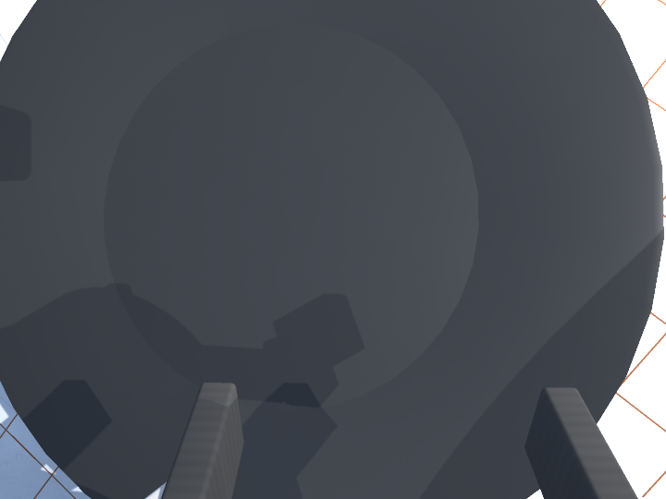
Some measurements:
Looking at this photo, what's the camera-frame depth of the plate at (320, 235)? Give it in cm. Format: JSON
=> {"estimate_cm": 18.4}
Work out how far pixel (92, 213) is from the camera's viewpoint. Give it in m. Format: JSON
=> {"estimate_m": 0.199}
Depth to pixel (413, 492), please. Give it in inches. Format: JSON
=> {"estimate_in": 6.6}
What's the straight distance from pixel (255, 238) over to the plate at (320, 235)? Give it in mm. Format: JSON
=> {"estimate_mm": 26}
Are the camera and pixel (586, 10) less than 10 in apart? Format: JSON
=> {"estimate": true}
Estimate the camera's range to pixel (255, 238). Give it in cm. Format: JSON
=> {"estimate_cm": 18.8}
